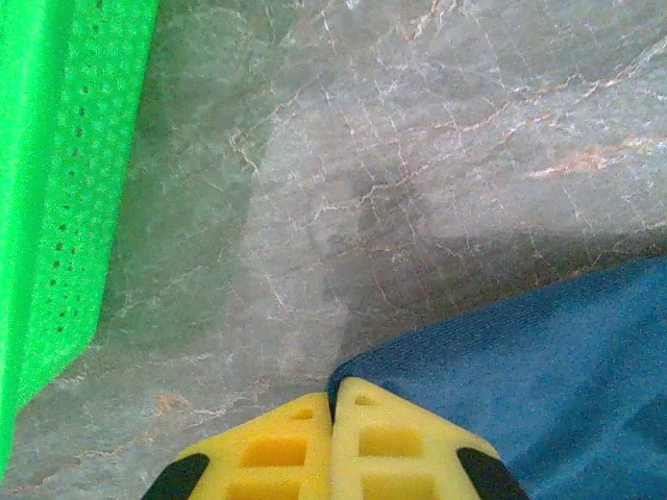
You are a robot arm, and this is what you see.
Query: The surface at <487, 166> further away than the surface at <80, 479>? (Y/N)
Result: N.
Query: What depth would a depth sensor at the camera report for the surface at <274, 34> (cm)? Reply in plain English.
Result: Close to 18.8 cm.
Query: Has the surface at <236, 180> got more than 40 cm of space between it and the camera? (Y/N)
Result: N.
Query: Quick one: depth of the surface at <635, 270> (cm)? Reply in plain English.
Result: Roughly 16.9 cm.
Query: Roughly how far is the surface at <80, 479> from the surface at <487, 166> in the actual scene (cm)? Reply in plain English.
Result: Close to 28.1 cm.
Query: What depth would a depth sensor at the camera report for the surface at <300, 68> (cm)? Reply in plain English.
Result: Close to 18.8 cm.
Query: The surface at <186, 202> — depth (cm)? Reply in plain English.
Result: Somewhere near 20.4 cm.
